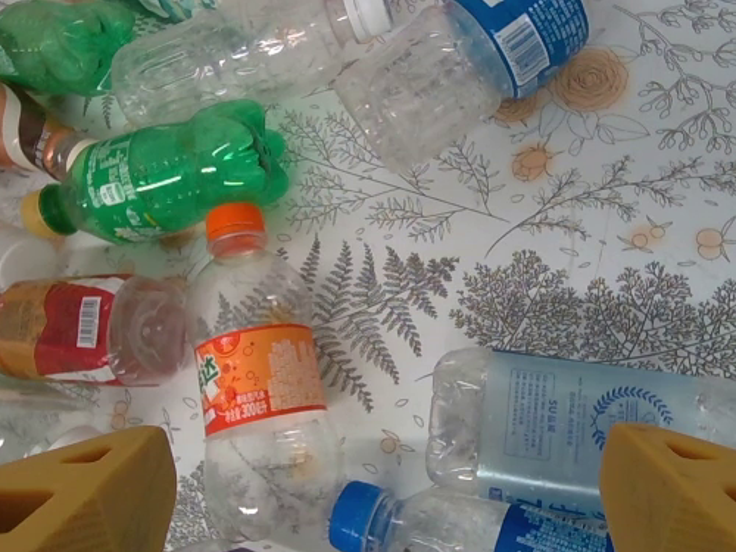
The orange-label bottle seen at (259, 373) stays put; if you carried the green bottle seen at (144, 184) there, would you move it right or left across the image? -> right
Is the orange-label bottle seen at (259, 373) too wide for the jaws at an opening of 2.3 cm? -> yes
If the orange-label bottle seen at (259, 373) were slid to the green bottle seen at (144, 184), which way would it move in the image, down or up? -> up
